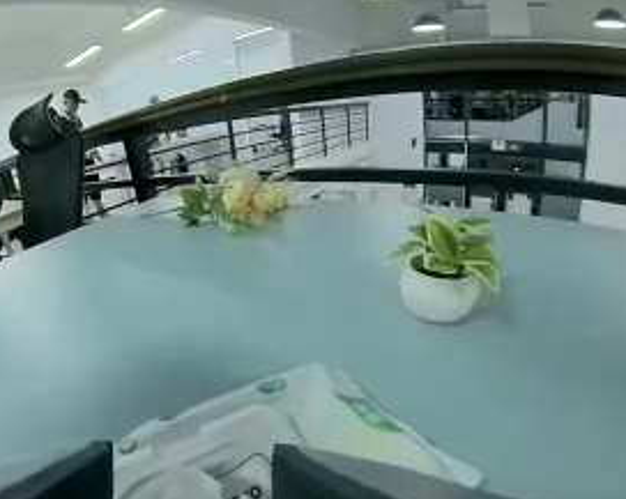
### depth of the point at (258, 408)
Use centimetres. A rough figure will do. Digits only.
15

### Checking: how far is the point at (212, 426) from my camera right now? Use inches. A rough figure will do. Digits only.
5

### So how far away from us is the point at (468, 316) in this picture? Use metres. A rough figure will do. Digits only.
0.29

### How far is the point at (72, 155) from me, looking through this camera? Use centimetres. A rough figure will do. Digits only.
94

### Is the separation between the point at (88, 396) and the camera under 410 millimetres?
yes

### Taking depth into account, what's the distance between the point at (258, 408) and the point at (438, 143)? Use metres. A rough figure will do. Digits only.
7.18

